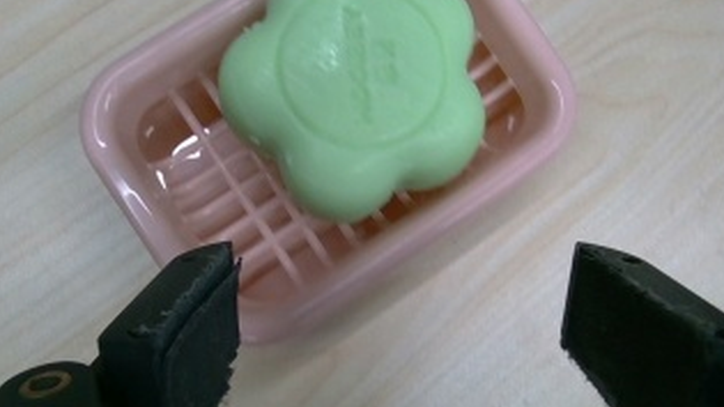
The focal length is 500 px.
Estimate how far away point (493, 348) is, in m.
0.165
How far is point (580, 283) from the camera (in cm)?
9.2
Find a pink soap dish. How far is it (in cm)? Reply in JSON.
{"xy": [198, 192], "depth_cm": 14.8}
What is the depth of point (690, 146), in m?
0.178
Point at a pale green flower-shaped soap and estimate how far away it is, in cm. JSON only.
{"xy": [350, 97], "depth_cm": 11.2}
